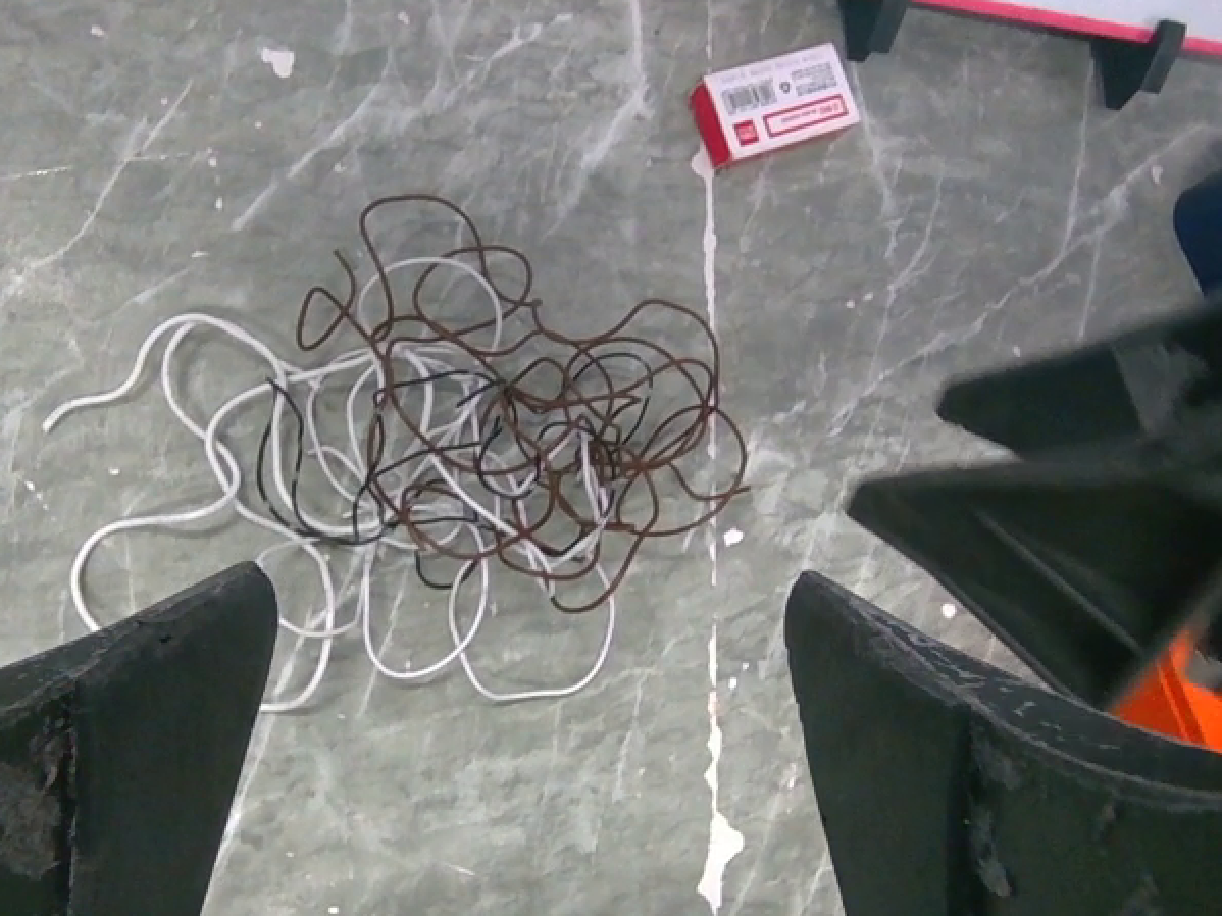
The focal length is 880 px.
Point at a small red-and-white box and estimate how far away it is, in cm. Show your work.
Location: (776, 105)
Edge pixels: (759, 62), (786, 146)
Span in pixels = sqrt((786 - 759)**2 + (146 - 62)**2) = 88 px
True span ~ 3.8 cm
Distance = focal length * true span / span in pixels = 880 * 3.8 / 88 = 38.0 cm
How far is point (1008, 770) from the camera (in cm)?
7.5
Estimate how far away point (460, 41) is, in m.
0.356
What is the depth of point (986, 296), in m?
0.419
